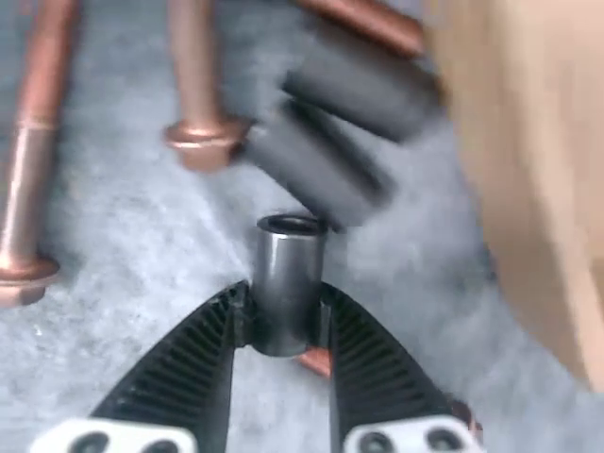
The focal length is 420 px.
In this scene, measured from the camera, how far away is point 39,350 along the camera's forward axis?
0.131 metres

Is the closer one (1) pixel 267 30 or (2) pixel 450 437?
(2) pixel 450 437

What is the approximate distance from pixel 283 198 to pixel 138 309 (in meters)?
0.055

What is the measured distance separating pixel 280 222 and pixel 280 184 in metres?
0.011

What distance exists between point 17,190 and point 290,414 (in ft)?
0.342

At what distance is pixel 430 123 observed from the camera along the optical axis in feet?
0.382

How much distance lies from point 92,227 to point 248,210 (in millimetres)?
44

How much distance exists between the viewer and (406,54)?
11.0 cm

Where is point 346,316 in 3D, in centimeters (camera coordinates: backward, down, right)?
(-10.9, 2.3, 0.9)

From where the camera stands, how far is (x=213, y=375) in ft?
0.300

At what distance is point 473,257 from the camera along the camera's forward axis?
5.05 inches

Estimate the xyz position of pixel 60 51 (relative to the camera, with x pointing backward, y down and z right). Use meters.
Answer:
(-0.104, -0.043, -0.061)

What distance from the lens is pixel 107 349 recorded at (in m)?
0.132

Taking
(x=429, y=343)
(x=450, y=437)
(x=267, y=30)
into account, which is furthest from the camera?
(x=429, y=343)

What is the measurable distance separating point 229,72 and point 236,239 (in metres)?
0.046

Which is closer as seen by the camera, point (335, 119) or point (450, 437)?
point (450, 437)

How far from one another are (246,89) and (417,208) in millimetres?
58

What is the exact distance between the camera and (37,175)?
111 millimetres

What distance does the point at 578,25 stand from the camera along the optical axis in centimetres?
11.5

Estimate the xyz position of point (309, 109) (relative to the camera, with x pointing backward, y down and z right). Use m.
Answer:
(-0.116, -0.032, -0.001)

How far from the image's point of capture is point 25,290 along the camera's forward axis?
11.5 cm

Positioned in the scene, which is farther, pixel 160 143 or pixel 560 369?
pixel 560 369

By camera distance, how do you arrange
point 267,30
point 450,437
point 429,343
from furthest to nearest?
point 429,343
point 267,30
point 450,437
